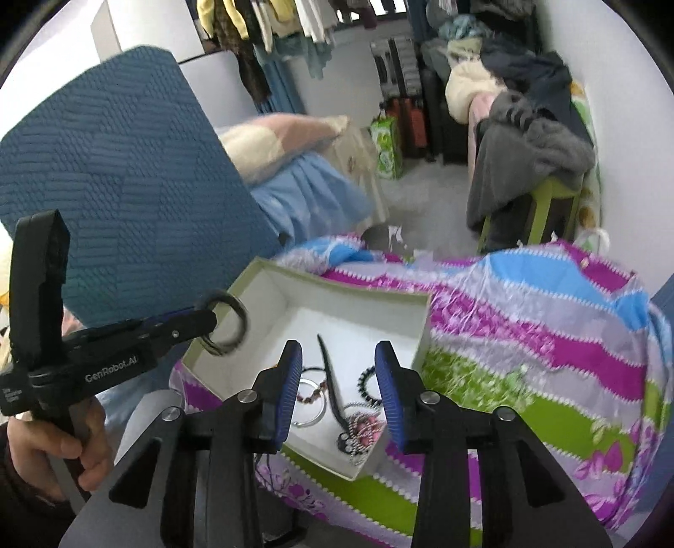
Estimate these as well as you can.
Give me the depth of the spot at (118, 313).
a. 26 cm
b. 52 cm
c. 13 cm
d. 6 cm
=> a.
Measure how far the spot at (401, 483) and the spot at (222, 87) are from each other.
a. 265 cm
b. 458 cm
=> a.
Find which of the spot at (466, 262) and the spot at (436, 242) lies farther from the camera.
a. the spot at (466, 262)
b. the spot at (436, 242)
=> b.
does the spot at (401, 483) sit closer to the lens than the spot at (222, 87) does
a. Yes
b. No
=> a.
What distance separates the spot at (404, 185) from the camera?
a. 96 cm
b. 137 cm
c. 279 cm
d. 196 cm
=> b.
From the camera, how far is the spot at (533, 396)?
a. 13 cm
b. 64 cm
c. 23 cm
d. 38 cm
=> c.
